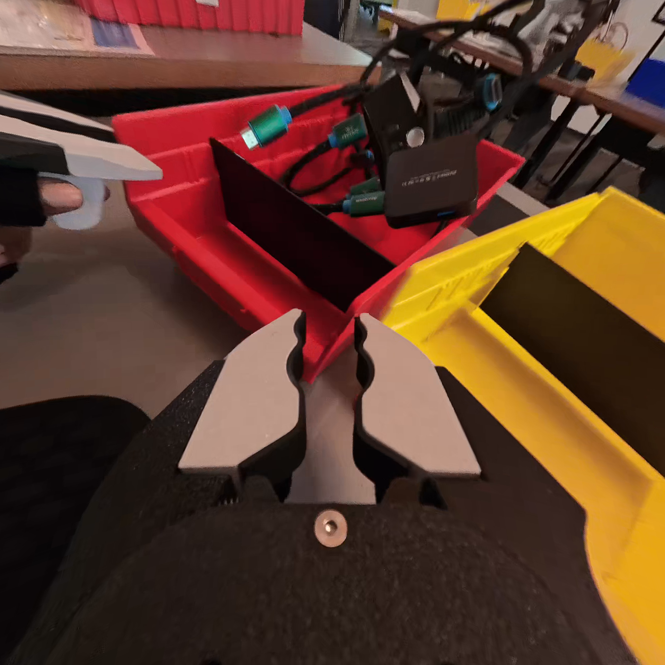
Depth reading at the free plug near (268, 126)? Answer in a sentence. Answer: The z-distance from the camera to the free plug near (268, 126) is 22.1 centimetres.
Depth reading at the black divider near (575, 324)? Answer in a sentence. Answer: The z-distance from the camera to the black divider near (575, 324) is 21.6 centimetres.
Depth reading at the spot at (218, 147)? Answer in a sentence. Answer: The z-distance from the camera to the spot at (218, 147) is 22.5 centimetres.
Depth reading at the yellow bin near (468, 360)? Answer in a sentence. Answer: The z-distance from the camera to the yellow bin near (468, 360) is 25.1 centimetres.
